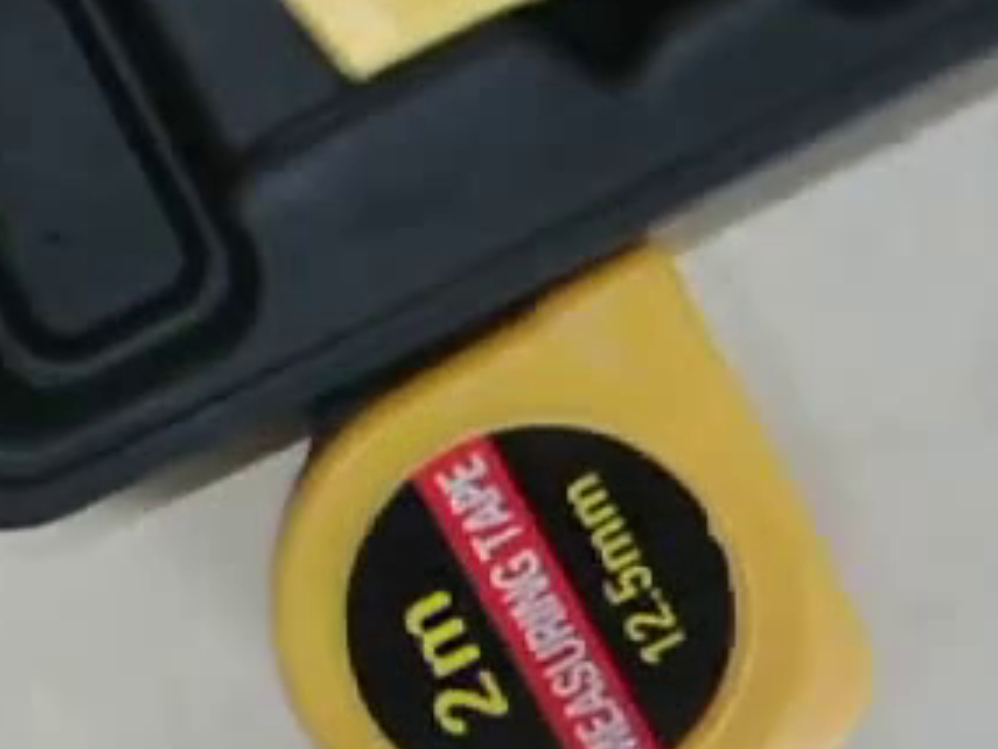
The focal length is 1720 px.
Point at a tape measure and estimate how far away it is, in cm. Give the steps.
Location: (565, 628)
Edge pixels: (313, 735), (785, 482)
Size in pixels = √((785 − 313)² + (735 − 482)²) = 536 px
Physical size ≈ 5.5 cm
Depth = focal length × physical size / size in pixels = 1720 × 5.5 / 536 = 17.6 cm
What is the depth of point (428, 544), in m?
0.177
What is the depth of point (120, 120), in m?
0.184
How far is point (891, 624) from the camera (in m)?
0.198
